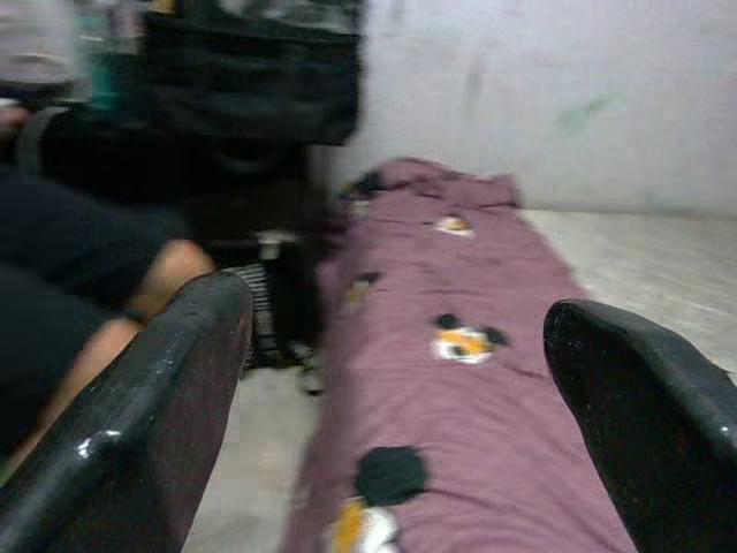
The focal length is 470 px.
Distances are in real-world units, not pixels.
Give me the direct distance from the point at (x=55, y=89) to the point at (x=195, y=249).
About 0.602 metres.
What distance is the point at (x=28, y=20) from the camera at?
About 0.943 metres.
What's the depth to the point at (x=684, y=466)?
About 0.061 metres.
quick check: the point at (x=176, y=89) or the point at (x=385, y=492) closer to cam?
The point at (x=385, y=492).
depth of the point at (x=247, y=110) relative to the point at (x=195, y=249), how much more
About 0.152 metres.
